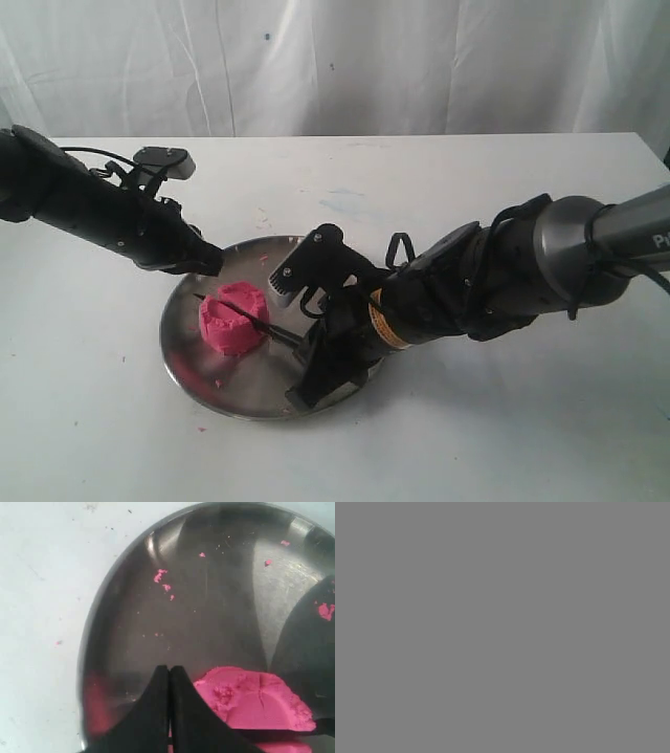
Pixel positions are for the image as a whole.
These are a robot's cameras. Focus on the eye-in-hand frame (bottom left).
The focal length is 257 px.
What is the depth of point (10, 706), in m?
0.146
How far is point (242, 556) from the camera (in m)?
0.212
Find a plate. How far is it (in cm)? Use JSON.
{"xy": [125, 596], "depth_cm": 17.2}
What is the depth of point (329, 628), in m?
0.222
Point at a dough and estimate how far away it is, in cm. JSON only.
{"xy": [251, 698], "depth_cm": 14.6}
